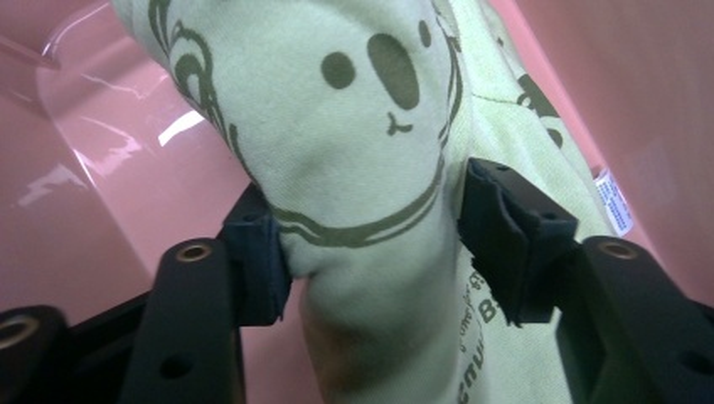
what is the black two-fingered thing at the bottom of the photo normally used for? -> it's used for gripping and picking things up.
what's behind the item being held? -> a shiny pink plastic surface
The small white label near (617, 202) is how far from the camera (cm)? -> 14.5 centimetres.
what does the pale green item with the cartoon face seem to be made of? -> soft fabric
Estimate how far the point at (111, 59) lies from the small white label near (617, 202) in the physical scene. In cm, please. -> 20.2 centimetres.
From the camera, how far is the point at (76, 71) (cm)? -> 13.2 centimetres.
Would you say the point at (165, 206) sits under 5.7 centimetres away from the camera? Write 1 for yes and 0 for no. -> 0
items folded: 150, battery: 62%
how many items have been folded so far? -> 150 items
